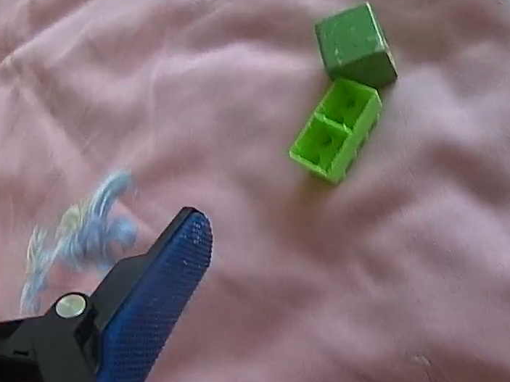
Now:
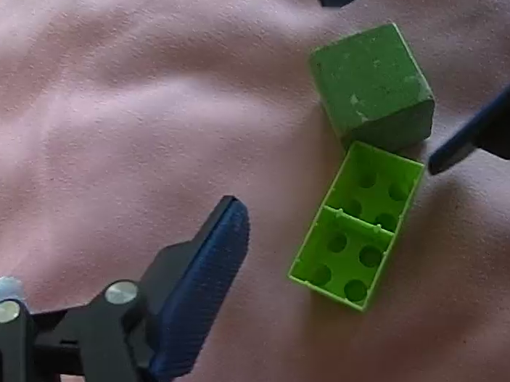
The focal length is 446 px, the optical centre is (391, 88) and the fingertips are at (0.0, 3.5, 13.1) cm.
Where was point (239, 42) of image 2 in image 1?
[279, 18]
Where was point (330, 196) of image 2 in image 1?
[320, 109]
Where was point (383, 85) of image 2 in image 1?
[354, 43]
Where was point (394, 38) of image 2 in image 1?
[365, 13]
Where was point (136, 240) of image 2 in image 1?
[207, 141]
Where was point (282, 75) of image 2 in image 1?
[304, 38]
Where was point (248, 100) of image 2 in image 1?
[282, 54]
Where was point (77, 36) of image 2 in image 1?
[173, 18]
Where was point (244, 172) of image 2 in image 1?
[275, 98]
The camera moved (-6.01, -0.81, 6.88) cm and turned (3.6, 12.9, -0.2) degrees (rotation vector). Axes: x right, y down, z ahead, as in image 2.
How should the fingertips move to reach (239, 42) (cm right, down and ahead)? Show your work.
Same point in image 1: (279, 18)
Lens distortion: small
Without the rotation = (279, 18) rotated by (-3.6, -12.9, 0.2) degrees = (165, 41)
Shift in x = 165 - 239 = -74 px
Pixels from centre = 165 - 391 = -226 px
Depth = (focal length * move right - pixels from centre * move ahead) / shift = (446 * (-6.01) - (-226) * 6.88) / (-74) = (-2680.46 - (-1554.88)) / (-74) = -1125.58 / (-74) = 15.2 cm
Right of the camera ≈ -5.5 cm
Down from the camera ≈ -1.6 cm
Offset = (right, down, depth) - fingertips = (-5.5, -1.6, 15.2) - (0.0, 3.5, 13.1) = (-5.5, -5.1, 2.1) cm
Between the fingers? no
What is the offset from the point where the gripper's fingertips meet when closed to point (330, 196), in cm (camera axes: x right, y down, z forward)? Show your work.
Same point in image 1: (320, 109)
Lens distortion: small
Without the rotation = (320, 109) rotated by (-3.6, -12.9, 0.2) degrees = (210, 139)
Shift in x = 210 - 330 = -120 px
Pixels from centre = 210 - 391 = -181 px
Depth = (focal length * move right - pixels from centre * move ahead) / shift = (446 * (-6.01) - (-181) * 6.88) / (-120) = (-2680.46 - (-1245.28)) / (-120) = -1435.18 / (-120) = 12.0 cm
Right of the camera = (x - centre x) * depth / focal length = (330 - 391) * 12.0 / 446 = -1.6 cm
Down from the camera = (y - centre y) * depth / focal length = (196 - 88) * 12.0 / 446 = 2.9 cm
Offset = (right, down, depth) - fingertips = (-1.6, 2.9, 12.0) - (0.0, 3.5, 13.1) = (-1.6, -0.6, -1.1) cm
Between the fingers? yes
